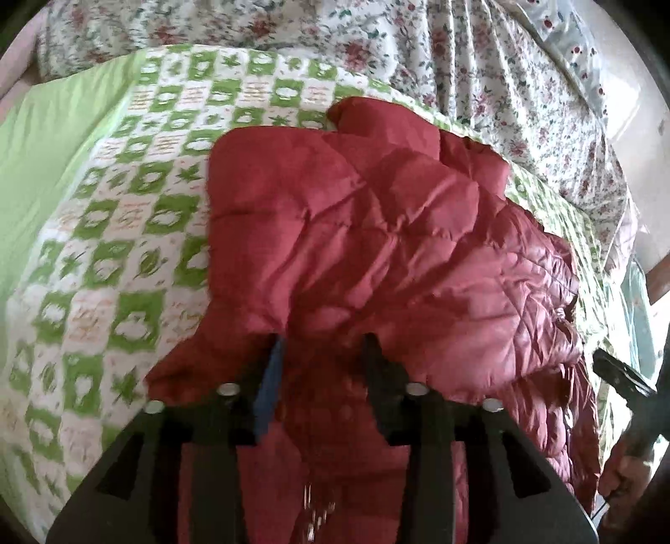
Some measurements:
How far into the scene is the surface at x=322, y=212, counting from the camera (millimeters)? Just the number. 139
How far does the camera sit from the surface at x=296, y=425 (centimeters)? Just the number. 11.3
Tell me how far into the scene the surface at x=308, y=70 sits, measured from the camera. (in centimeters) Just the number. 25.3
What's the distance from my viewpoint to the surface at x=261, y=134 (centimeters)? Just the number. 15.7
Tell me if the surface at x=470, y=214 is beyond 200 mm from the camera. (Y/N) N
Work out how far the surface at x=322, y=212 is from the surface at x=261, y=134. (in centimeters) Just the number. 7.7
